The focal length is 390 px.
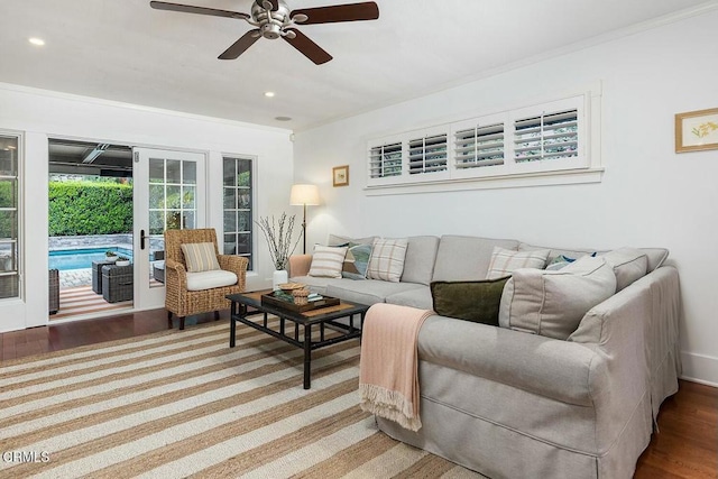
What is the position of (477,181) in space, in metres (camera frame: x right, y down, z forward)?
(1.11, -0.55, 3.69)

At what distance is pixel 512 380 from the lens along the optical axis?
145cm

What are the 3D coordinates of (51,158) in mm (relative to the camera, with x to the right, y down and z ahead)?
(-5784, -1517, 7391)

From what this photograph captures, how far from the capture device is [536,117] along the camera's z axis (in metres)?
3.25

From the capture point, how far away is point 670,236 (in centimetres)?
266

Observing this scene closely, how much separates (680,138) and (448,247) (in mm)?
1835

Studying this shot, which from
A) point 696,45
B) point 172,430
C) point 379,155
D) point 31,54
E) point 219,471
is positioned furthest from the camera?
point 379,155

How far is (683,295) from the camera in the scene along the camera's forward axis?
8.66ft

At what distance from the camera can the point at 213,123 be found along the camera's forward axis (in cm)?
520

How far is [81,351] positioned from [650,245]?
439cm

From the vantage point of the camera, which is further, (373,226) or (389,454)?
(373,226)

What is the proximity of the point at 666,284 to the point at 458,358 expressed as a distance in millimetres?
1528

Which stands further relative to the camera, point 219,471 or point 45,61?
point 45,61

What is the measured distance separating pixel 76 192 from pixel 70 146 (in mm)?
2879

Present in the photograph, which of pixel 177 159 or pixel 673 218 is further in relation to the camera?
pixel 177 159

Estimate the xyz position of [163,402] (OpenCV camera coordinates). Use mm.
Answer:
(-1149, 955, 2311)

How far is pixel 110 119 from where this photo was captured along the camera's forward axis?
438 cm

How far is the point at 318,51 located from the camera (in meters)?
2.56

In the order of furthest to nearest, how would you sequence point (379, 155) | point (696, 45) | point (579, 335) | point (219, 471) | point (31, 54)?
point (379, 155) > point (31, 54) > point (696, 45) > point (219, 471) > point (579, 335)

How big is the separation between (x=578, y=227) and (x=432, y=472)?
229 centimetres

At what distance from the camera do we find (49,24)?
2.65 m

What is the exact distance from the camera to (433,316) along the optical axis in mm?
1771

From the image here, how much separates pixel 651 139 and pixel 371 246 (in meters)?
2.49
